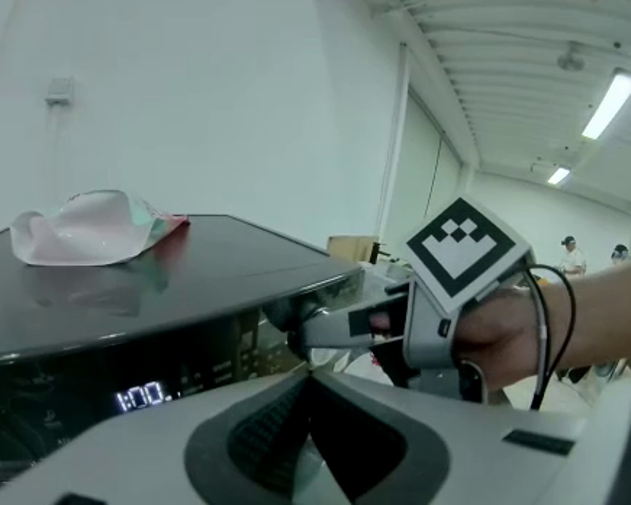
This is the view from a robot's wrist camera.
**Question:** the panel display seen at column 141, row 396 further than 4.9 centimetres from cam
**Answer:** yes

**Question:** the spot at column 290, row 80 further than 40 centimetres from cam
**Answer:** yes

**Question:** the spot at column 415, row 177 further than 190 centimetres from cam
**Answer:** yes

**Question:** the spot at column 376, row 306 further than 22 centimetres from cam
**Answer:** no

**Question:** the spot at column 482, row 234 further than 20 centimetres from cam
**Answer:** no

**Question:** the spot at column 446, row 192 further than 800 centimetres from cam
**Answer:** no

